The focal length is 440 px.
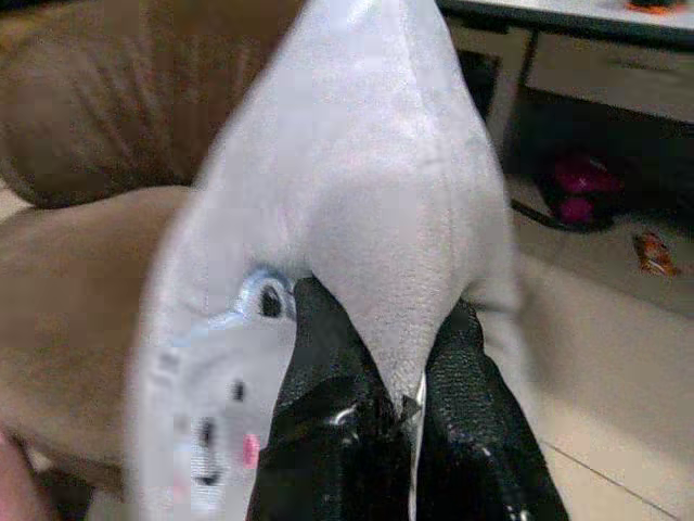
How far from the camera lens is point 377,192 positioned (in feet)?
0.26

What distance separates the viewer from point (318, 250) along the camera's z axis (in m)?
0.08

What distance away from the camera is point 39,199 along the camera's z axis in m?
0.83

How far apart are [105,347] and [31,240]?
0.33 meters

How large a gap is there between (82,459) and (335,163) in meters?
0.57

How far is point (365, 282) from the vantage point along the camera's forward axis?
0.07 m

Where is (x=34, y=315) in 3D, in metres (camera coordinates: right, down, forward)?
(-0.434, 0.083, 0.610)

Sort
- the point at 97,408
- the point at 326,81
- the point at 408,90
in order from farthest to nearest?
the point at 97,408
the point at 326,81
the point at 408,90

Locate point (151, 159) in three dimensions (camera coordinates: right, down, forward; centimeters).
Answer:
(-38.4, -19.0, 86.3)

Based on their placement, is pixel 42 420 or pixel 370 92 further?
pixel 42 420

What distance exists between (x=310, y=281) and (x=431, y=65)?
0.243 ft

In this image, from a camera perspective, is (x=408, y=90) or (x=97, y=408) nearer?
(x=408, y=90)

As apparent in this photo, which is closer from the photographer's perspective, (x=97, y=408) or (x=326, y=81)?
(x=326, y=81)

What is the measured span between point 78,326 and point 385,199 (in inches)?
25.32

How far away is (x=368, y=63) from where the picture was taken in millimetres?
121

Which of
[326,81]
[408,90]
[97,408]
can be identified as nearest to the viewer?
[408,90]

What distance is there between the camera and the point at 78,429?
51.4cm

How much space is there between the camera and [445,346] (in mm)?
64

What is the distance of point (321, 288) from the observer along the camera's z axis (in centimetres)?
7.4

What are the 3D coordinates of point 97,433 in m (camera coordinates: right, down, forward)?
(-0.290, 0.207, 0.510)

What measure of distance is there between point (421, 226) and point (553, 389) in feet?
3.36

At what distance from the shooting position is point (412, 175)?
0.08 m
